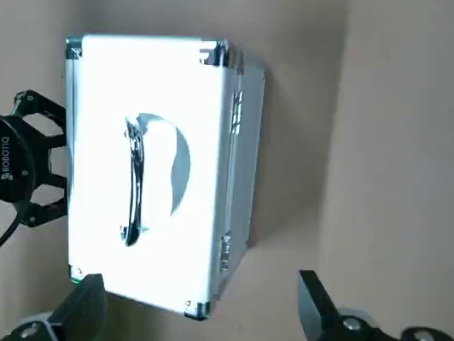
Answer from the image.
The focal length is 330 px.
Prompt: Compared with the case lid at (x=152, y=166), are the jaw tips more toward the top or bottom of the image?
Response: Bottom.

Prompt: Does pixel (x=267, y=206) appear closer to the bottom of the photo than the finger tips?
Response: No.

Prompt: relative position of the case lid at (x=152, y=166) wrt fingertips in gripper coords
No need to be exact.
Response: 5 cm to the left, then 3 cm up, then 13 cm forward.

